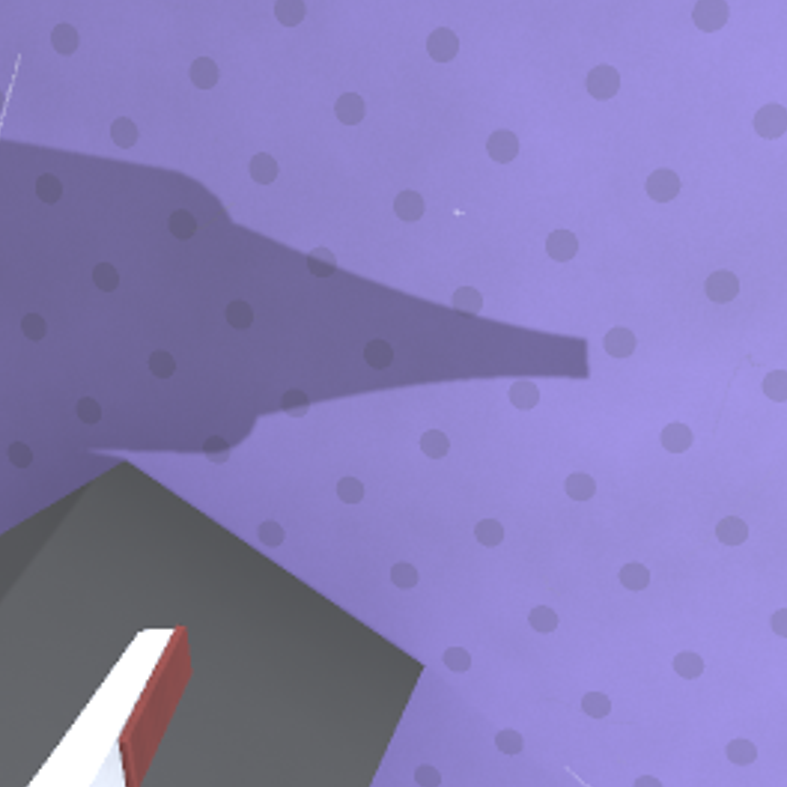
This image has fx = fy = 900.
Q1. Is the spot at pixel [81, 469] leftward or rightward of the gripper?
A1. Left.

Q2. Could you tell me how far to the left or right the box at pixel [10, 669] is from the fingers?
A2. 8.8 centimetres left.

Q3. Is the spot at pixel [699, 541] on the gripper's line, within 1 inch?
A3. No.

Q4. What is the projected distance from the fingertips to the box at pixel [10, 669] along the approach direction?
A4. 3.4 centimetres.

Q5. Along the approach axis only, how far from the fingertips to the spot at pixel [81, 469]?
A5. 10.3 centimetres.

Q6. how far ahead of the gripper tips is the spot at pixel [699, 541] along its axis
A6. 7.8 centimetres.

